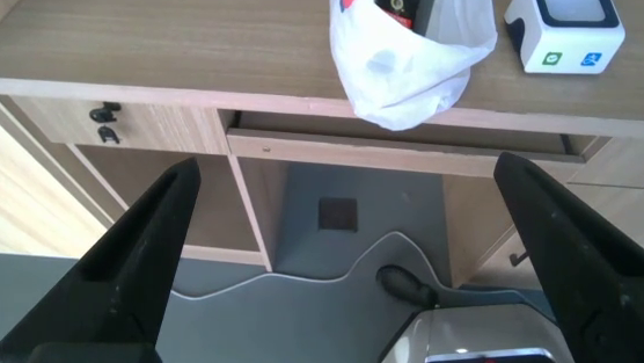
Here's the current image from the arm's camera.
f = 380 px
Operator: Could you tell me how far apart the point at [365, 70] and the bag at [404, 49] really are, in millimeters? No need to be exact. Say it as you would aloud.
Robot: Thirty-nine millimetres.
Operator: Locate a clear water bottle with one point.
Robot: Can't see any clear water bottle.
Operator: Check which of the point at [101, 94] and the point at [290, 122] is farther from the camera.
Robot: The point at [290, 122].
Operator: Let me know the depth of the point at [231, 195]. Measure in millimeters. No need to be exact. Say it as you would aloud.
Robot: Nine hundred ninety-three millimetres.
